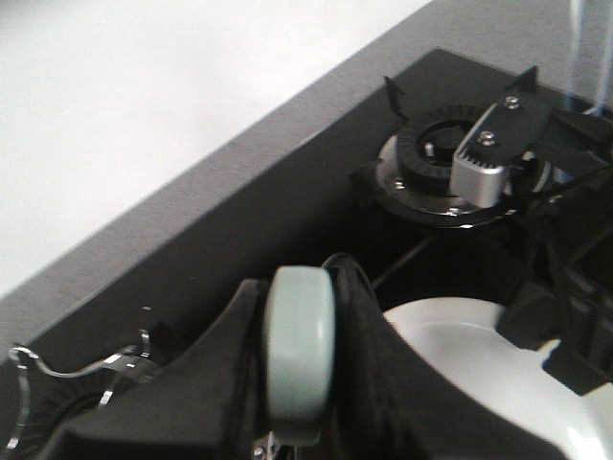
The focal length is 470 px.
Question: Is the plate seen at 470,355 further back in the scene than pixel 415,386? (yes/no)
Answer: yes

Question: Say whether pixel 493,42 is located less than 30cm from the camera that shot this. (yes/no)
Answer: no

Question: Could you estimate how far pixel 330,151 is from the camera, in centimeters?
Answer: Depth: 56.7cm.

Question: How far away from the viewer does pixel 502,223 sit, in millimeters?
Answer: Looks like 427mm.

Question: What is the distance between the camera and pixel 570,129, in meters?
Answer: That's 0.222m.

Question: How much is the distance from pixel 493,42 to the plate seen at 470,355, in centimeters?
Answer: That's roughly 46.5cm.

